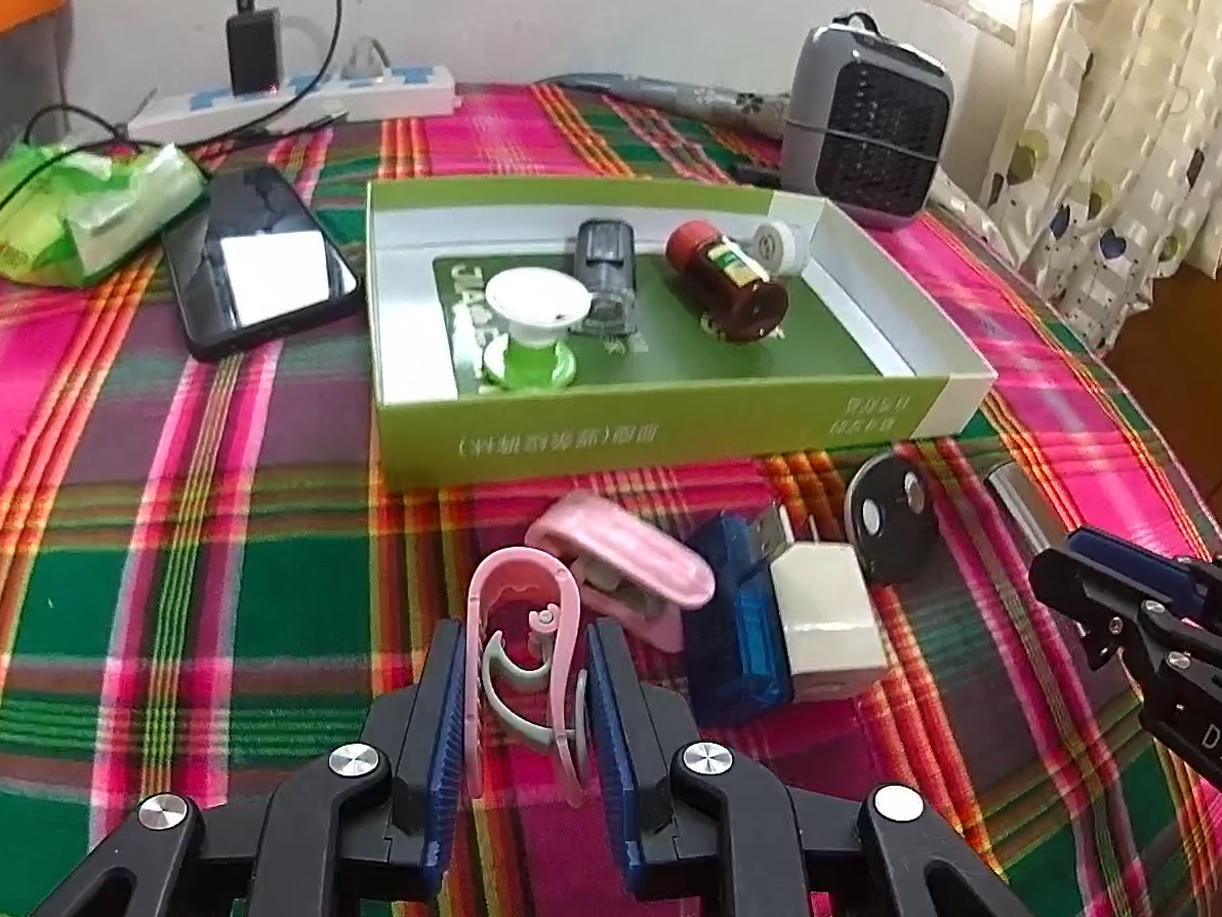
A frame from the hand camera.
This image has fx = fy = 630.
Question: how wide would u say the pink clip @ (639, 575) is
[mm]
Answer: 26 mm.

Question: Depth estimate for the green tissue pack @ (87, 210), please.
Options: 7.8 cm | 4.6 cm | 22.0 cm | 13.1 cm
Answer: 22.0 cm

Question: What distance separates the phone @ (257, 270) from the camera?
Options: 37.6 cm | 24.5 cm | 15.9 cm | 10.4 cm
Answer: 24.5 cm

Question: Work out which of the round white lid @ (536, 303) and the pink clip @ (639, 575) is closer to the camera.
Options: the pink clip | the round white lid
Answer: the pink clip

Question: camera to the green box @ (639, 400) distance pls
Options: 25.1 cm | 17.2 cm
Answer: 17.2 cm

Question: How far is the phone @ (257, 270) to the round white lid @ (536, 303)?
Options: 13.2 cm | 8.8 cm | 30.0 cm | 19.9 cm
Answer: 13.2 cm

